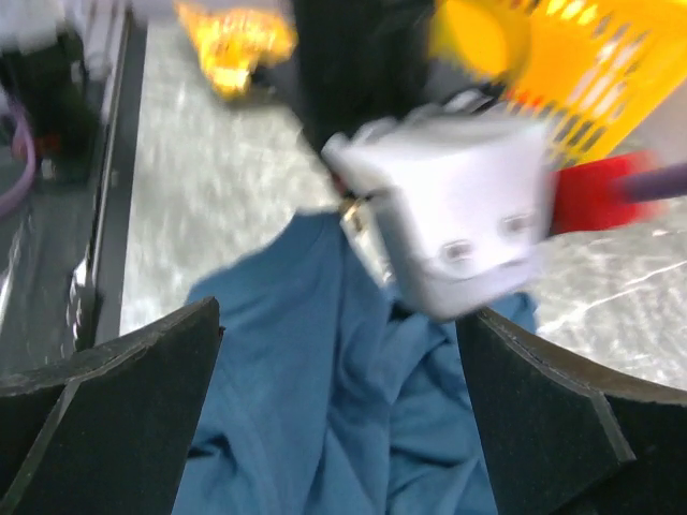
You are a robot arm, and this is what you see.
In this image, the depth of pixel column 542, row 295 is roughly 44.4 cm.
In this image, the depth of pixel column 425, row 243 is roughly 11.1 cm.
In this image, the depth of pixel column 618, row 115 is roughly 42.6 cm.
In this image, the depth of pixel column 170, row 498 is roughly 10.9 cm.
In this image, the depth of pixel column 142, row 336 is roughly 10.3 cm.
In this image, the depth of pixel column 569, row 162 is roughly 49.6 cm.
